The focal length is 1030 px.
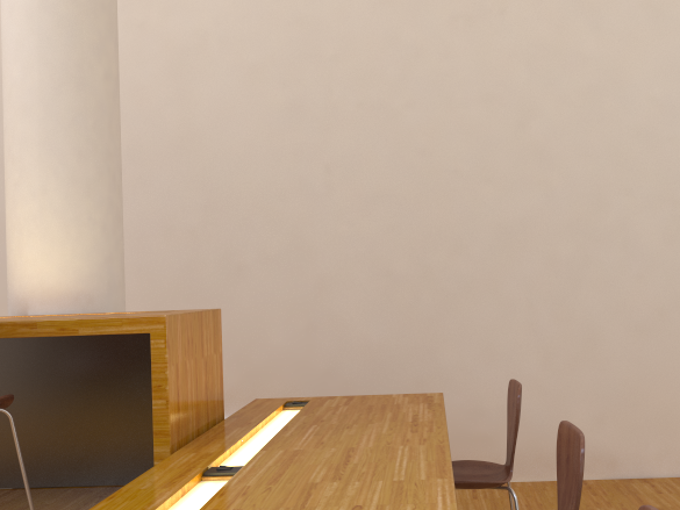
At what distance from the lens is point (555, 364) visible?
5.32m

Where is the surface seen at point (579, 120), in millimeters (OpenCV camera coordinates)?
(1256, -707, 5348)

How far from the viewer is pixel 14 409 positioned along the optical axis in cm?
371

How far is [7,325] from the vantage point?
9.75 ft

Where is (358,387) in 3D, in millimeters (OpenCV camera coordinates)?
(99, 694, 5408)

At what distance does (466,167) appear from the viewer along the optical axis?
17.7 feet

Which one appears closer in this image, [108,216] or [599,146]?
[108,216]

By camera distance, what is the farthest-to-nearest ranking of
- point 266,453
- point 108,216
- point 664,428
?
point 664,428 → point 108,216 → point 266,453

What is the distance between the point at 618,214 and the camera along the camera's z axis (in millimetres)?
5316

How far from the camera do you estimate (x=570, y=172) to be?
5345 mm

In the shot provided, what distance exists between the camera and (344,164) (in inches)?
214

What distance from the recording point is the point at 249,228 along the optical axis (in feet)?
18.0

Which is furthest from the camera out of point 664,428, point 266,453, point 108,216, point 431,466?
point 664,428

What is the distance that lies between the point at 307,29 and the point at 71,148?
203 cm

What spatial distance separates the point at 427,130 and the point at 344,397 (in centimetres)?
185

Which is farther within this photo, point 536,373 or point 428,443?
point 536,373

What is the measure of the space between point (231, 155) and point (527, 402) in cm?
203

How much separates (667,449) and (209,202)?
2.72 m

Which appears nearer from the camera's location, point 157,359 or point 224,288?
point 157,359

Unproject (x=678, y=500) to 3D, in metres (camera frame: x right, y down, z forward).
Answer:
(1.57, 1.14, 4.71)

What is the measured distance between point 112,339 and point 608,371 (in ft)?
9.00

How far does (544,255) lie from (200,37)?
7.09 ft

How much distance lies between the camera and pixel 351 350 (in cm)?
542
